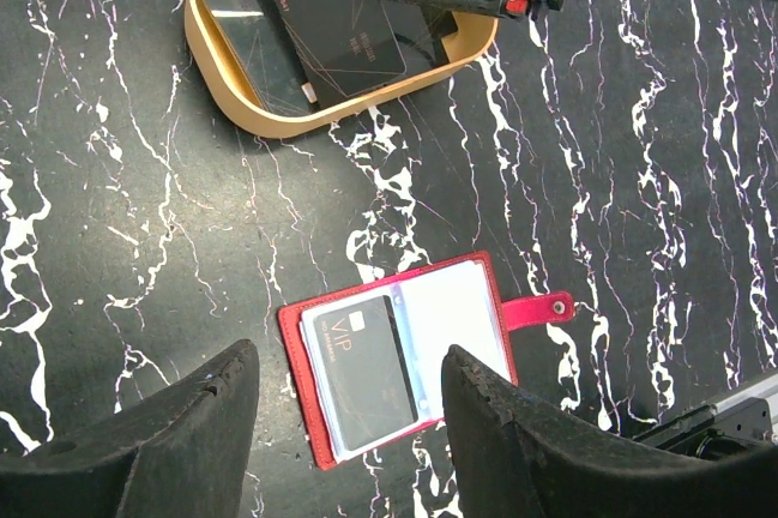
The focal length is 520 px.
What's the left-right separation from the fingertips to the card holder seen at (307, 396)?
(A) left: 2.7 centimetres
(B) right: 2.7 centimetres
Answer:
A
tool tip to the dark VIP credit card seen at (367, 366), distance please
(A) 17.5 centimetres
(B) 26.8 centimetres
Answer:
A
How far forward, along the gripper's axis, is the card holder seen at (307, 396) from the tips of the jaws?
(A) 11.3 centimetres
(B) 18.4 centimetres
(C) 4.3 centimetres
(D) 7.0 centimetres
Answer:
D
